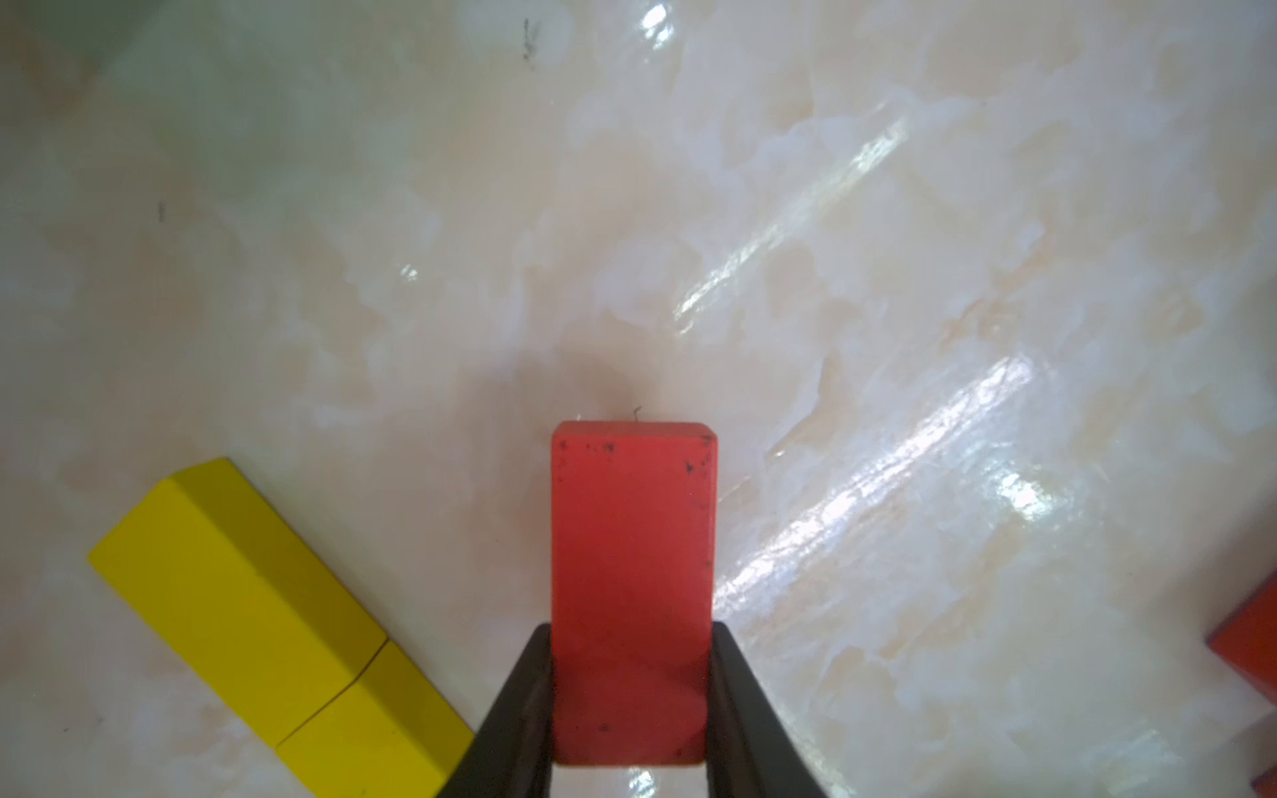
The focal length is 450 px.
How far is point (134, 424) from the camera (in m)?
0.113
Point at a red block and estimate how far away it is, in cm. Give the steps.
Position in the image: (636, 475)
Opposite edges: (553, 593), (712, 594)
Size in pixels = sqrt((712 - 553)^2 + (594 - 593)^2) = 159 px
Real size ≈ 2.8 cm
Distance from the camera = focal length * real size / size in pixels = 450 * 2.8 / 159 = 7.9 cm
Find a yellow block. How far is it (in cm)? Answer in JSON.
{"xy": [383, 743], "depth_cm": 10.8}
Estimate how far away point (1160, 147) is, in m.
0.096
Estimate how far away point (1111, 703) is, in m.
0.118
